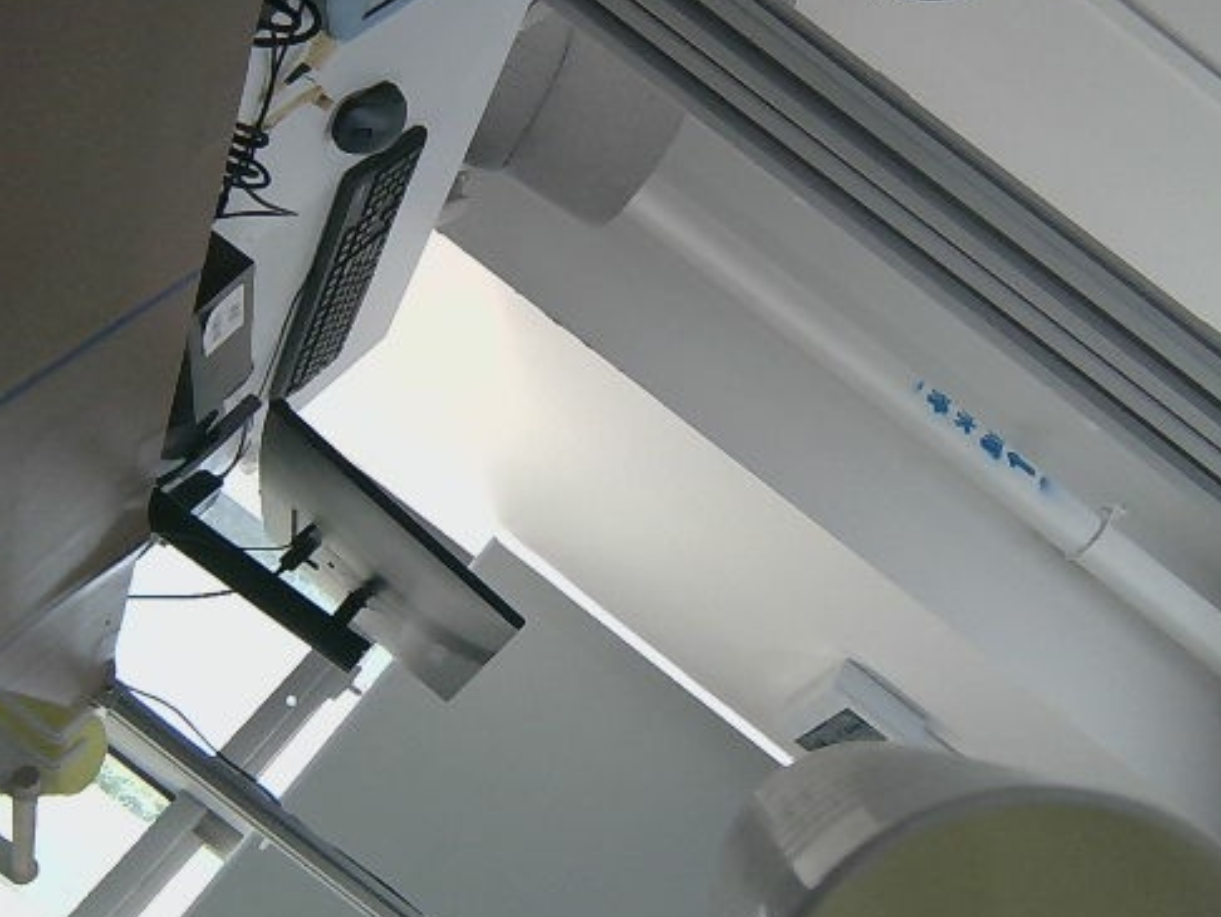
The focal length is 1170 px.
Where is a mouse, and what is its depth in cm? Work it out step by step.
Position in the image: (368, 121)
Endpoints: (358, 94), (382, 150)
Apparent size = √((382 − 358)² + (150 − 94)²) = 61 px
Physical size ≈ 6.1 cm
Distance = focal length × physical size / apparent size = 1170 × 6.1 / 61 = 117.0 cm
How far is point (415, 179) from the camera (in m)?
1.463
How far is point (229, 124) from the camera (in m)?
0.726
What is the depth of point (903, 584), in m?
2.481
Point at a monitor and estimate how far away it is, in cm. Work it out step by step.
Position in the image: (400, 586)
Endpoints: (259, 465), (489, 660)
Apparent size = √((489 − 259)² + (660 − 465)²) = 302 px
Physical size ≈ 31.3 cm
Distance = focal length × physical size / apparent size = 1170 × 31.3 / 302 = 121.3 cm
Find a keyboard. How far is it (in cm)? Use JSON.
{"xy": [373, 189], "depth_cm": 130.1}
